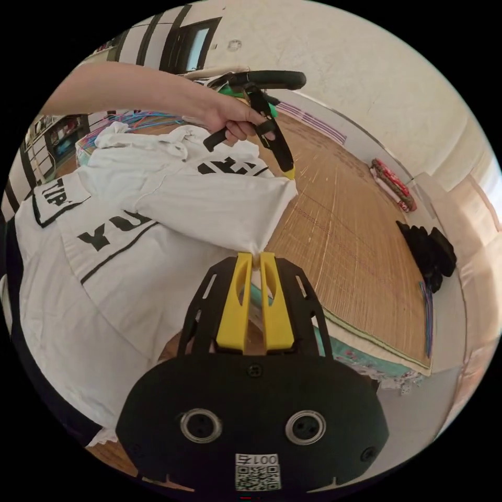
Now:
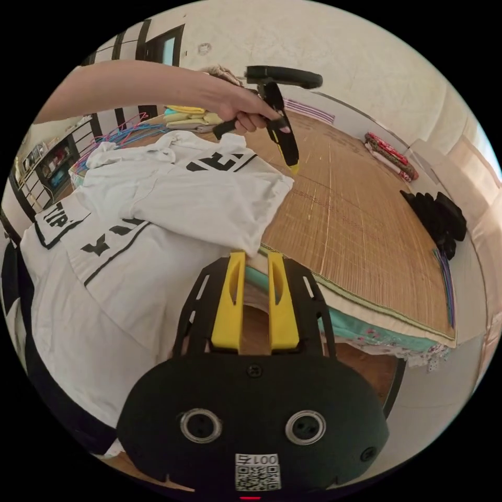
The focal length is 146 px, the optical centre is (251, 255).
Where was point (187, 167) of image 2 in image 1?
[199, 168]
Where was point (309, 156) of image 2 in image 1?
[316, 175]
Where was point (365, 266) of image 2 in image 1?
[353, 293]
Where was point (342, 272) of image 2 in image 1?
[332, 296]
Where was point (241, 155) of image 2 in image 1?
[254, 165]
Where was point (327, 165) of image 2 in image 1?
[331, 187]
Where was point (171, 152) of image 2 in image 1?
[184, 148]
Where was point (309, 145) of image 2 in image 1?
[318, 164]
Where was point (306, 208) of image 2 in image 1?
[307, 230]
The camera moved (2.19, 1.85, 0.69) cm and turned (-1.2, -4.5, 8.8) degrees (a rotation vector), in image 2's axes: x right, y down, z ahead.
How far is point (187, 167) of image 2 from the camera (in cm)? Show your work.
Same point in image 1: (199, 168)
Lens distortion: too large to triangulate
Estimated depth ≈ 27.8 cm
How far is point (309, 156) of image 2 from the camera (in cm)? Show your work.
Same point in image 1: (316, 175)
Lens distortion: too large to triangulate
Estimated depth ≈ 47.2 cm
